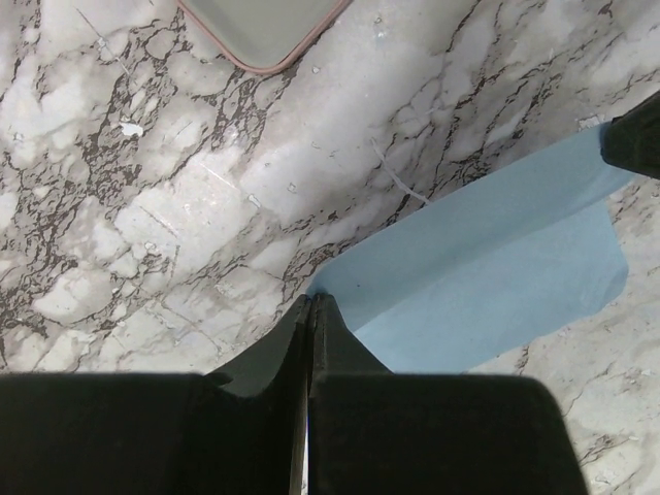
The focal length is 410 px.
Of the point at <421, 117> and the point at <500, 357>, the one with the larger depth is the point at <500, 357>.
The Euclidean distance from the point at <282, 242> to the point at <317, 276> measures 0.04 m.
Looking through the camera, the point at <169, 356> is about 0.20 m away.
The camera's distance to the point at <282, 242> comes out to 0.18 m.
Measured from the camera, the farther of the point at <317, 276> and the point at <102, 172> is the point at <102, 172>.
From the look of it, the point at <492, 106> is 0.17 m from the camera.
